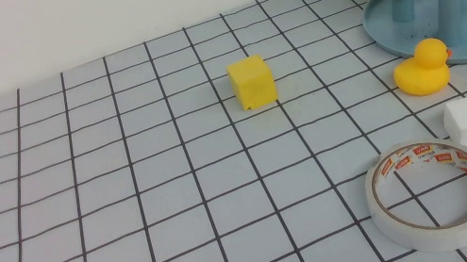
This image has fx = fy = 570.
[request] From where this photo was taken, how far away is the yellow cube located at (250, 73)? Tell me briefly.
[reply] Approximately 53 cm.
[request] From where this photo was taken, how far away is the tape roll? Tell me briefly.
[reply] Approximately 45 cm.
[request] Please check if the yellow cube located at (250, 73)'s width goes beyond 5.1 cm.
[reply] Nope.
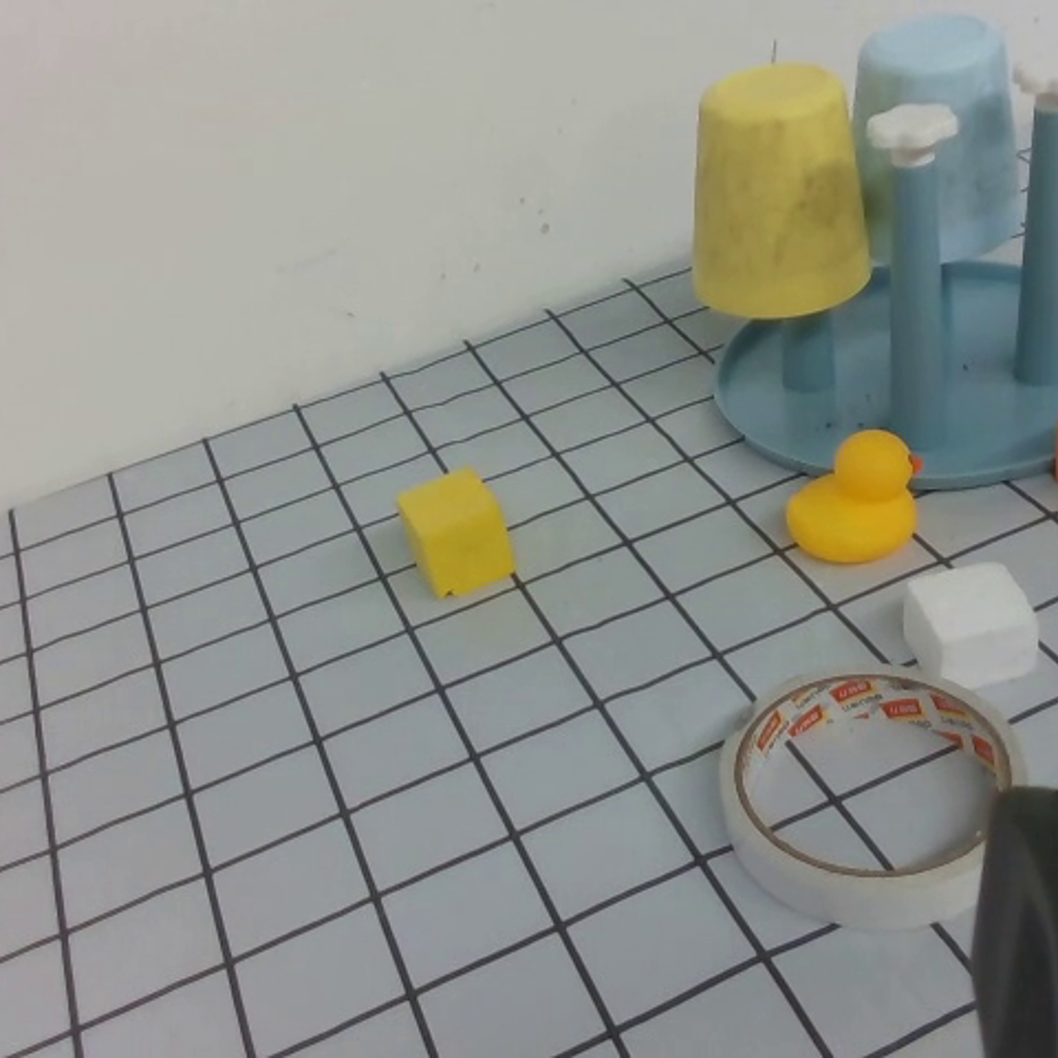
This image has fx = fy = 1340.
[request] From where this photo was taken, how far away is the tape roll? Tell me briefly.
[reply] Approximately 38 cm.
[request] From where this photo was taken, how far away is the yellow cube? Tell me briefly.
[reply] Approximately 53 cm.
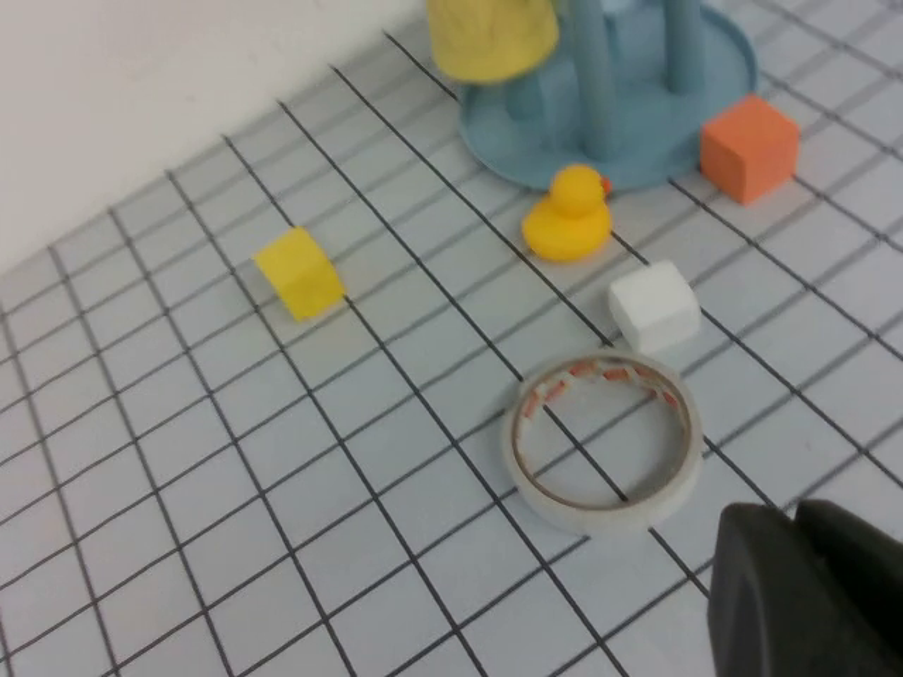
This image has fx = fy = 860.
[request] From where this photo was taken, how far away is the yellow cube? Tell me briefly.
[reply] Approximately 49 cm.
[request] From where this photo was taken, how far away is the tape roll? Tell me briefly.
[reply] Approximately 42 cm.
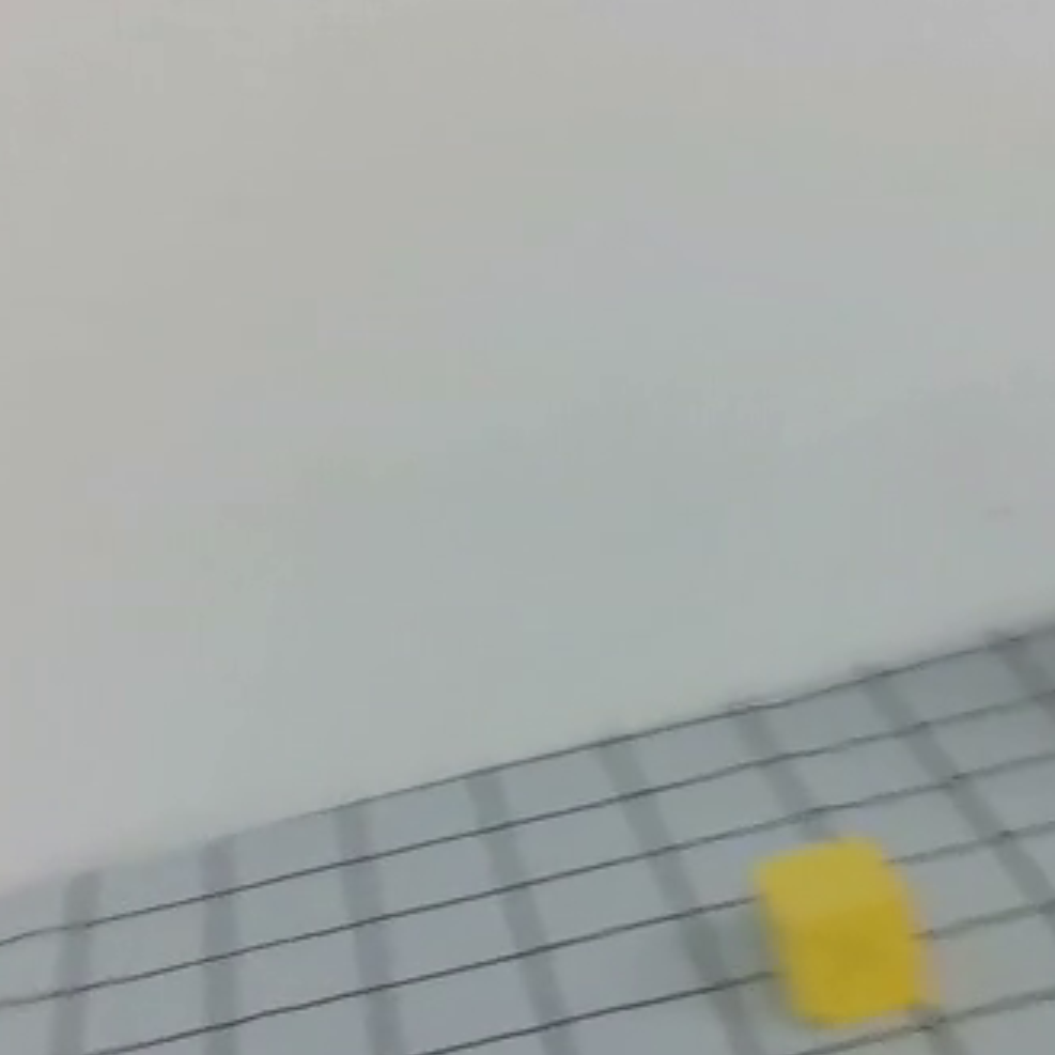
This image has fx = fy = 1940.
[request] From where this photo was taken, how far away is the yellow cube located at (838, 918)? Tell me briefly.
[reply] Approximately 50 cm.
